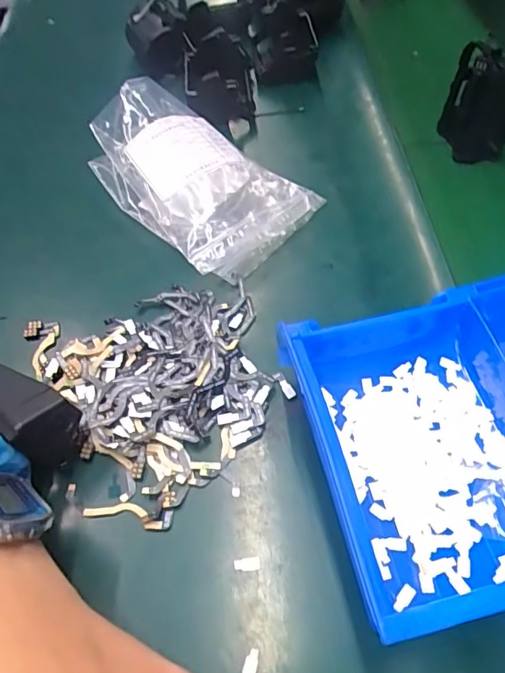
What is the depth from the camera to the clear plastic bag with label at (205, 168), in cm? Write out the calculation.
Edge pixels: (94, 119), (279, 247)
Actual size parallel to the image plane ~ 15.2 cm
Size in pixels = sqrt((279 - 94)**2 + (247 - 119)**2) = 225 px
Focal length ~ 520 px
Distance = focal length * actual size / size in pixels = 520 * 15.2 / 225 = 35.1 cm
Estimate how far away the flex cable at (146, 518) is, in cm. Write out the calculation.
Edge pixels: (83, 509), (171, 525)
Actual size parallel to the image plane ~ 4.2 cm
Size in pixels = sqrt((171 - 83)**2 + (525 - 509)**2) = 89 px
Distance = focal length * actual size / size in pixels = 520 * 4.2 / 89 = 24.5 cm
